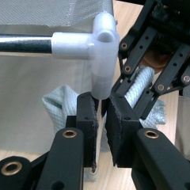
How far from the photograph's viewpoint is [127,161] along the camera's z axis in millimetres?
81

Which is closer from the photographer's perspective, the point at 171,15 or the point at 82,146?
the point at 82,146

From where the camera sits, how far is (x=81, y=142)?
6.6 centimetres

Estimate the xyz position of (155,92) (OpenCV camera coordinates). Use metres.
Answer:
(0.051, -0.002, 0.148)

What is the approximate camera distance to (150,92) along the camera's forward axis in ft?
0.486

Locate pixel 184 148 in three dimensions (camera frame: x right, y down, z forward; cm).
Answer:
(18.4, 11.0, 36.3)

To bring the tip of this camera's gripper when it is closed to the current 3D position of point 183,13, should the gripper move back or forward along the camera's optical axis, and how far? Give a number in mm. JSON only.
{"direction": "forward", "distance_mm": 33}

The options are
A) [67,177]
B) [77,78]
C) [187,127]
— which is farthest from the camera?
[187,127]

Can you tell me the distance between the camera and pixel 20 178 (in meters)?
0.050

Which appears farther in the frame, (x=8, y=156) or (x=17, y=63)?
(x=17, y=63)

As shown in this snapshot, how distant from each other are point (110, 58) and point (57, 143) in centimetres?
4.0

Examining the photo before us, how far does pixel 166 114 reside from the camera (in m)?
0.299

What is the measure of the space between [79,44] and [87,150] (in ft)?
0.156

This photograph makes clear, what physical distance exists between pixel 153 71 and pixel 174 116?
0.172 meters

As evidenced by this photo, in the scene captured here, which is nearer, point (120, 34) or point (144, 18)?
point (144, 18)

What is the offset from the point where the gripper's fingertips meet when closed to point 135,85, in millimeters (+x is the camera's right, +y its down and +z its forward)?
(31, -15, 34)

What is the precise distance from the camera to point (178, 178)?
0.167 ft

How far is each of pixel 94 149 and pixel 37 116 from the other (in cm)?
22.1

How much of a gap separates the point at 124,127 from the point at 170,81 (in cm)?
9.0

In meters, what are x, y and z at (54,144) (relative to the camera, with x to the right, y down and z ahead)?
(-0.015, 0.019, 0.064)

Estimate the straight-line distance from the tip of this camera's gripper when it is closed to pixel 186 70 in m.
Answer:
0.085

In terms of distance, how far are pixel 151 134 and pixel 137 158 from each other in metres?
0.012

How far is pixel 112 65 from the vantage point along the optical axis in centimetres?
7.4

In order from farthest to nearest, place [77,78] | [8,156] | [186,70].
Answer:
[77,78] → [8,156] → [186,70]

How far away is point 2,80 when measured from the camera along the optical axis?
0.323m

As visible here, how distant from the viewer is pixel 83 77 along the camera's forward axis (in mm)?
340

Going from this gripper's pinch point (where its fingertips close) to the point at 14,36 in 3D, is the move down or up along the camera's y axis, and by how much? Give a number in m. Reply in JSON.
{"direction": "up", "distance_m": 0.031}
